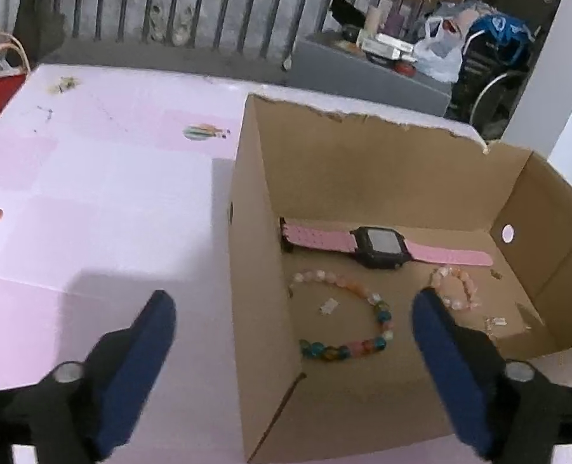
Operator: What's the depth to the worktop located at column 91, row 238? Reply in plain English.
Robot: I'd estimate 27.0 centimetres.
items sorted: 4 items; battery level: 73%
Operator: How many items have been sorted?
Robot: 4 items
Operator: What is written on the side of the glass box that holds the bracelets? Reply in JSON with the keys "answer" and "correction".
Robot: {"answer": null, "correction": "The box is not glass; it looks like brown cardboard."}
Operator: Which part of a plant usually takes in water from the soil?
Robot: The roots
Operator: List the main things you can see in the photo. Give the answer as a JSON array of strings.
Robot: ["cardboard box", "watch", "beaded bracelets", "table", "gripper fingers"]
Operator: Give me the depth of the point at column 343, row 365. Reply in plain English.
Robot: 24.7 centimetres.
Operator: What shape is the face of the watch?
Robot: The watch face is roughly square with rounded corners.
